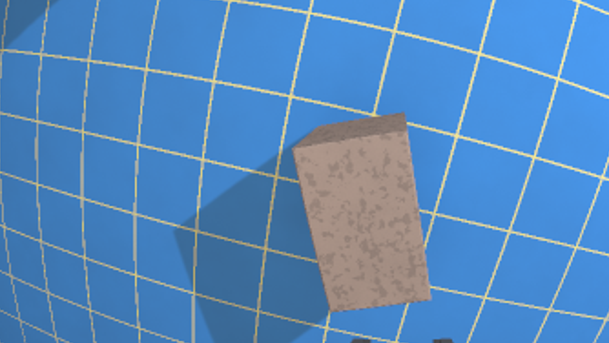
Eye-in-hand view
**Please tell me whether pixel x=31, y=259 or pixel x=398, y=223 is farther from the camera. Answer in a sentence.**
It would be pixel x=31, y=259.

**Compare the depth of pixel x=349, y=2 and pixel x=135, y=278. Which is farther? Tell me briefly.**
Looks like pixel x=135, y=278.

**Depth to pixel x=192, y=261, please. Answer in a sentence.**
Pixel x=192, y=261 sits about 31.0 centimetres away.

**If you measured from the camera, would pixel x=199, y=176 or the box at x=363, y=212 be closer? Answer in a sentence.**
Pretty sure it's the box at x=363, y=212.

**what is distance of pixel x=606, y=110 to the camera
Answer in a sentence.**
Its depth is about 22.6 centimetres.

**What's the distance between pixel x=349, y=2 and the box at x=363, y=212? Tell me briefly.**
Somewhere around 12.6 centimetres.

**If I drew a straight line from pixel x=199, y=176 to pixel x=606, y=110, how long would it be? Answer in a sentence.**
It comes to 26.6 centimetres.

